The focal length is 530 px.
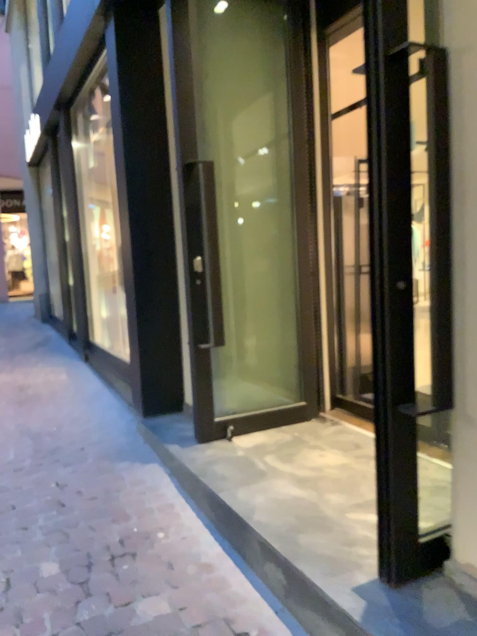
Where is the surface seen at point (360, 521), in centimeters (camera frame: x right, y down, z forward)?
(45, 78, 198)

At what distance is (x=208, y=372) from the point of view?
3.04 meters

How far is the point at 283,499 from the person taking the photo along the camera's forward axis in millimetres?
2221

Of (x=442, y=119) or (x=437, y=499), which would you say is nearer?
(x=442, y=119)

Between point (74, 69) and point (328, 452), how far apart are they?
11.6ft

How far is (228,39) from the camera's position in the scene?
307cm

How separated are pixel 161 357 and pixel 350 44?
2.32 m

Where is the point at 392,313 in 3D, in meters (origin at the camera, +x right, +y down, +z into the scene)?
(0.45, 0.01, 1.54)

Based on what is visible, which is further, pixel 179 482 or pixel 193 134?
pixel 193 134

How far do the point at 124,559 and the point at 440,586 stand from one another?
121cm

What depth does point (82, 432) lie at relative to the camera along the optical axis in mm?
3504

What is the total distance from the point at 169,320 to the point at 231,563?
1804 mm

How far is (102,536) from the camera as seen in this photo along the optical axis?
2.31m

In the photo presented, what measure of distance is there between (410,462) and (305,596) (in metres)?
0.56

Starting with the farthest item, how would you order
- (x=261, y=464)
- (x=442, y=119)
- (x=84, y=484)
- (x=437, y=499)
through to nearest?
(x=84, y=484)
(x=261, y=464)
(x=437, y=499)
(x=442, y=119)

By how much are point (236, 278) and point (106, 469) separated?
4.30ft

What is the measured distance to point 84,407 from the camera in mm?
4008

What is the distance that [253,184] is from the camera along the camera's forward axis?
127 inches

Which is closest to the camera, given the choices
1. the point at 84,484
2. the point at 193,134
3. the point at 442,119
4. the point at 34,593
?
the point at 442,119

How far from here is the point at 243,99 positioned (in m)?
3.17

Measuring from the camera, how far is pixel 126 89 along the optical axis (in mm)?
3379

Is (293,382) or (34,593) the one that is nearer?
(34,593)

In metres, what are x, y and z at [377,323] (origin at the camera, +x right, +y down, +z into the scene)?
(0.42, 0.04, 1.59)
